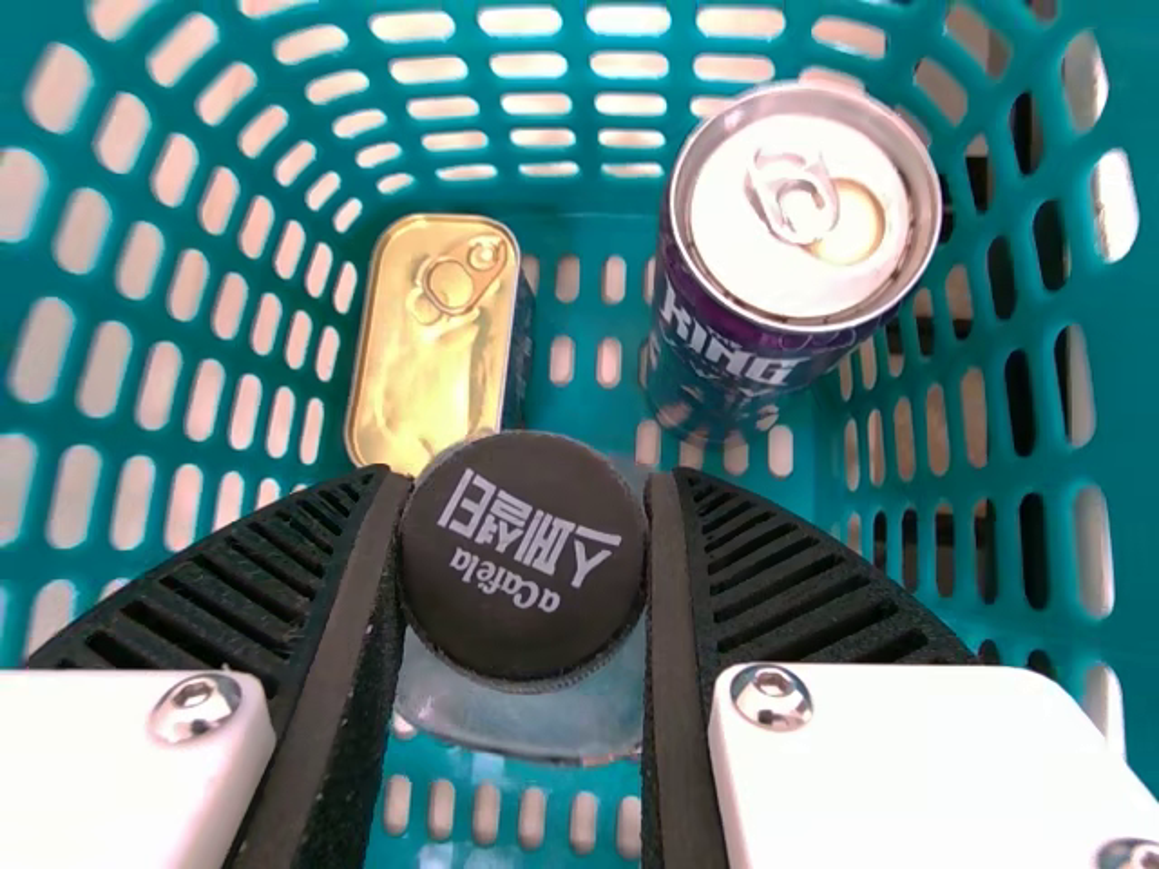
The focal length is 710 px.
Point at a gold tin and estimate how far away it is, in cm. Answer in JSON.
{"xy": [431, 324], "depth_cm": 25.7}
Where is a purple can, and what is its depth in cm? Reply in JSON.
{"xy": [795, 234], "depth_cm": 14.4}
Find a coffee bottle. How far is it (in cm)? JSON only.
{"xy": [522, 578], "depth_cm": 10.4}
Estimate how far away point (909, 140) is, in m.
0.142
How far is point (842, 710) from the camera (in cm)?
6.6
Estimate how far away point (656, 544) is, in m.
0.104
